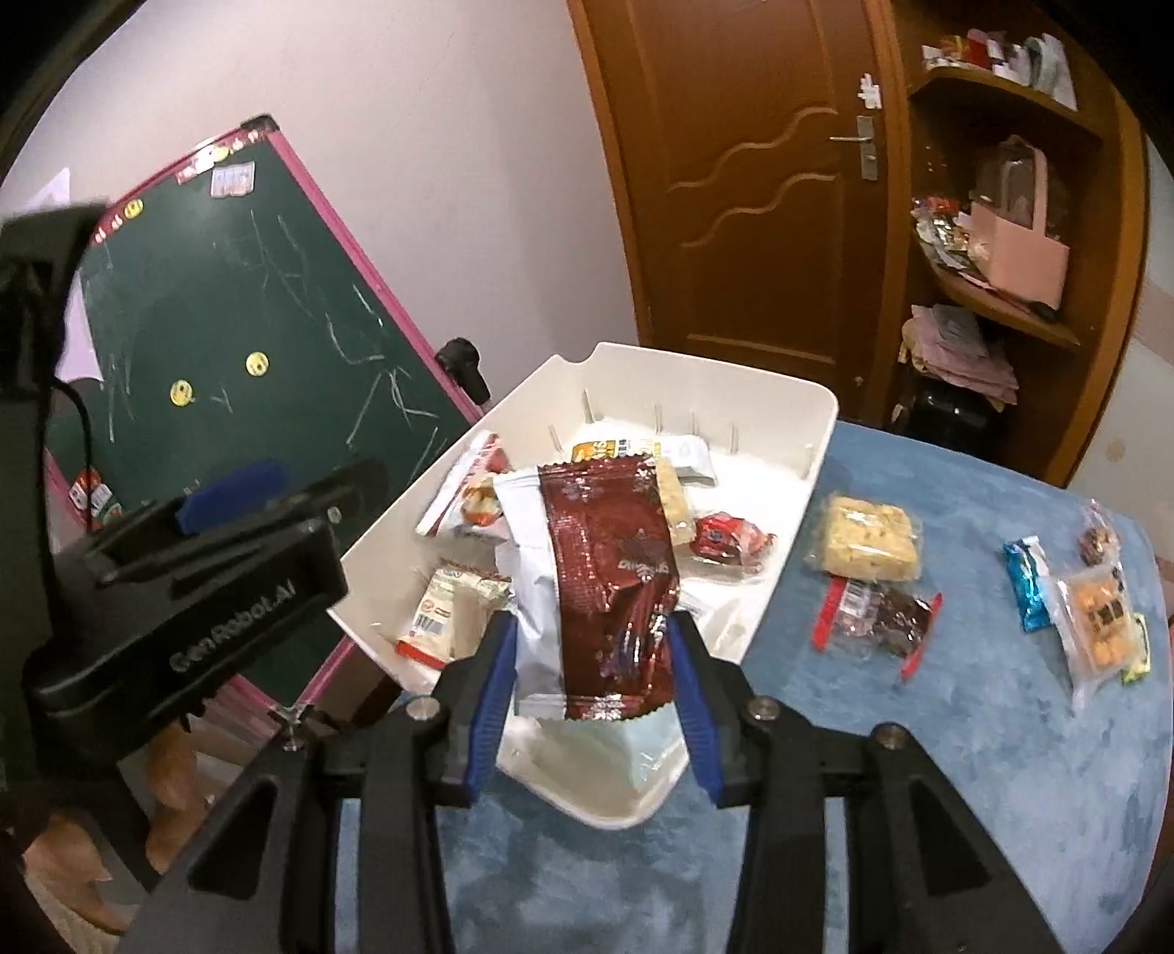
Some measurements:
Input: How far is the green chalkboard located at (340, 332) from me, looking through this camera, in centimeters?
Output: 48.8 cm.
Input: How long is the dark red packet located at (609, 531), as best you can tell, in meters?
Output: 0.077 m.
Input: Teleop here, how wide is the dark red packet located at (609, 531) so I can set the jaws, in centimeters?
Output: 3.4 cm.
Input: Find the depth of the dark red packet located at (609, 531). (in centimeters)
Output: 12.9 cm.
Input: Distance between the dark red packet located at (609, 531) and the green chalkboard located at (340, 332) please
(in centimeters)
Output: 53.8 cm.
